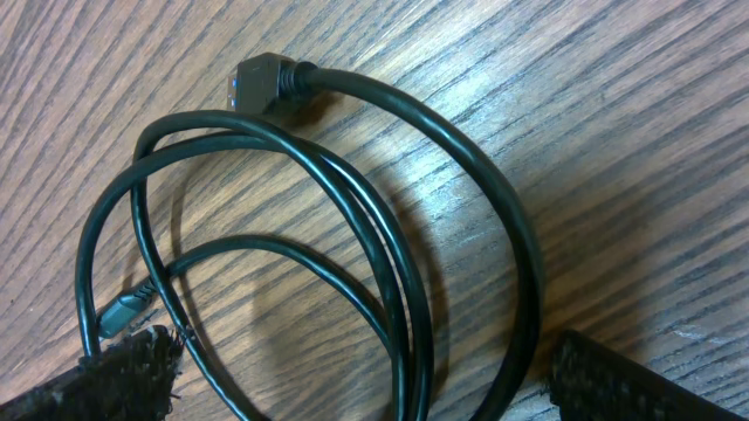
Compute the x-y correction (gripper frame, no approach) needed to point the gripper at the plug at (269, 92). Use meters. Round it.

0.03 m to the left; 0.06 m up

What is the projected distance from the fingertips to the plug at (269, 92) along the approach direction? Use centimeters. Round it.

4 cm

